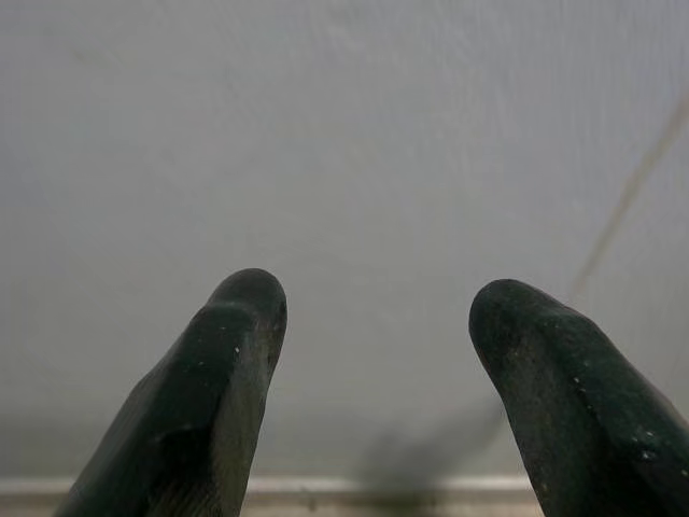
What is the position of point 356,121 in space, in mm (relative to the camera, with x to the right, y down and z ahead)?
(4, -66, 212)

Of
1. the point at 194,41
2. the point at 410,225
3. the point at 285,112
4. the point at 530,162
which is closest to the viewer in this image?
the point at 194,41

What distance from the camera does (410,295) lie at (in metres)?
0.31

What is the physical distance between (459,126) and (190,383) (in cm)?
19.1

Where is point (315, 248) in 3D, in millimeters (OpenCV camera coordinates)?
(-20, -6, 275)

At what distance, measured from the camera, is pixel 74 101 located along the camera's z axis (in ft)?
0.66

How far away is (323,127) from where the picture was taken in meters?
0.21

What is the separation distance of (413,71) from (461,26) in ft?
0.09

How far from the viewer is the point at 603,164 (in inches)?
9.26

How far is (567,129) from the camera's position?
0.22 meters

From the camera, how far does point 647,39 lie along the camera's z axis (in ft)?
0.62

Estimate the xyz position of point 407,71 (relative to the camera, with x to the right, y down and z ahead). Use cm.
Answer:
(2.6, -8.3, 19.5)

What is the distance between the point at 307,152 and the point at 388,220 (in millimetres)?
65

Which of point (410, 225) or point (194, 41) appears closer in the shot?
point (194, 41)

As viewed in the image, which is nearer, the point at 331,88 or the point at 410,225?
the point at 331,88

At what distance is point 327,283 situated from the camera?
300 millimetres

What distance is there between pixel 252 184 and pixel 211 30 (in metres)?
0.08

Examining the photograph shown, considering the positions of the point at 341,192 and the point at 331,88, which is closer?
the point at 331,88

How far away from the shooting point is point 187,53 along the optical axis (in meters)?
0.19

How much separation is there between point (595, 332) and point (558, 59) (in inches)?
6.55

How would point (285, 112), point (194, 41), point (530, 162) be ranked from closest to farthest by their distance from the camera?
point (194, 41) < point (285, 112) < point (530, 162)

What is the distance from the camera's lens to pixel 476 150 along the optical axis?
22.6cm

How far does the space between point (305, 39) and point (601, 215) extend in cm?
19.9
